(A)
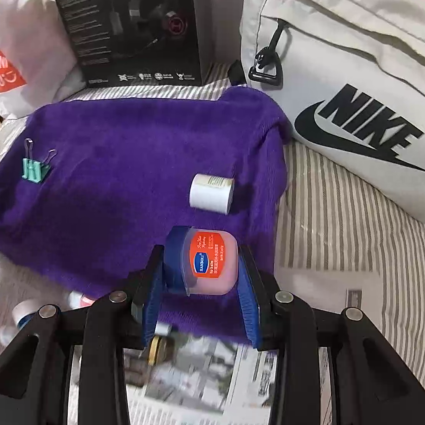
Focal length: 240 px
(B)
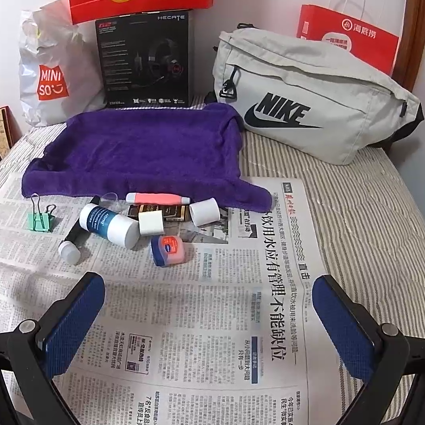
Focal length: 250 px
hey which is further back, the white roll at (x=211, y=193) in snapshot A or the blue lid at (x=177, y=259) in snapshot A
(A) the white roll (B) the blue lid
(A) the white roll

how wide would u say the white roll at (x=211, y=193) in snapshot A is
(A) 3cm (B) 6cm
(A) 3cm

